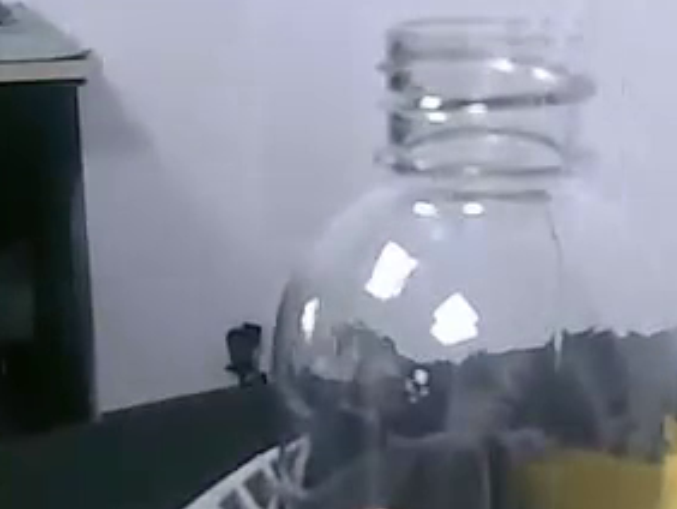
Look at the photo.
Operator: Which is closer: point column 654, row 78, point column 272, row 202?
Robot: point column 654, row 78
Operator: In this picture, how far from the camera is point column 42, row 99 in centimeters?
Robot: approximately 166 cm
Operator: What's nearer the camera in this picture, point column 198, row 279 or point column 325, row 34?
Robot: point column 325, row 34
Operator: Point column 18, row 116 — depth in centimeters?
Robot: approximately 165 cm
